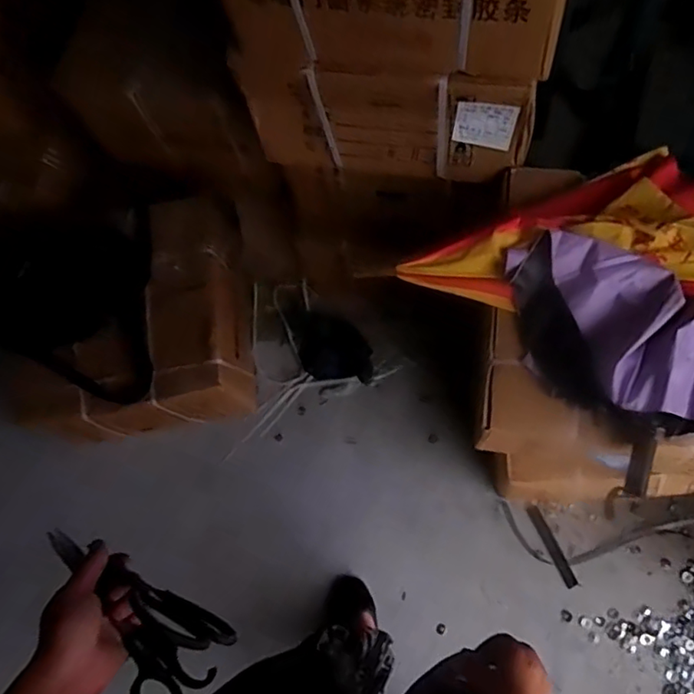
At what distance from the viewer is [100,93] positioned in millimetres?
1408

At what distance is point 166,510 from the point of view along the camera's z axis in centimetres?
143.2

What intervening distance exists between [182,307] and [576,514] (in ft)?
3.377

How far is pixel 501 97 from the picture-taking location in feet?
3.000

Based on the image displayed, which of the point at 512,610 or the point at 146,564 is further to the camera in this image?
the point at 146,564

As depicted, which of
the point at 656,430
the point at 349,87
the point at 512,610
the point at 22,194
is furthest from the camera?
the point at 22,194

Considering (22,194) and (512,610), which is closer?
(512,610)

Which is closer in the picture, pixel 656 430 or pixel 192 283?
pixel 656 430

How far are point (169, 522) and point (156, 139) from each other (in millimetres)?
915

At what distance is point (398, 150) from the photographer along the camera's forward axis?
1.096 metres

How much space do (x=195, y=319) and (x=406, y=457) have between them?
59.5 cm

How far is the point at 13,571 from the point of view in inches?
63.21

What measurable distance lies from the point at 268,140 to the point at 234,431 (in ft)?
2.312

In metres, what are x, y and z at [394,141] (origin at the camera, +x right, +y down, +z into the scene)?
(0.090, -0.370, 1.081)

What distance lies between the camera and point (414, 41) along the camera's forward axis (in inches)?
33.83

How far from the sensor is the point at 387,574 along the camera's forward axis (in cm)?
134.0

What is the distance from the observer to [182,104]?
4.847 feet

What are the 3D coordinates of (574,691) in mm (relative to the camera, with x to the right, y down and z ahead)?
(494, 748, 1181)

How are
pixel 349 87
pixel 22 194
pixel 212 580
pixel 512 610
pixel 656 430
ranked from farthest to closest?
pixel 22 194
pixel 212 580
pixel 512 610
pixel 349 87
pixel 656 430

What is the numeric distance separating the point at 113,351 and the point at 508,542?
101.6cm

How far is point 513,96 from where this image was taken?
0.906m

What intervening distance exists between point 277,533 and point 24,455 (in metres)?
0.689

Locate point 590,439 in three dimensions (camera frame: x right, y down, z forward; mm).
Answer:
(398, 152, 910)
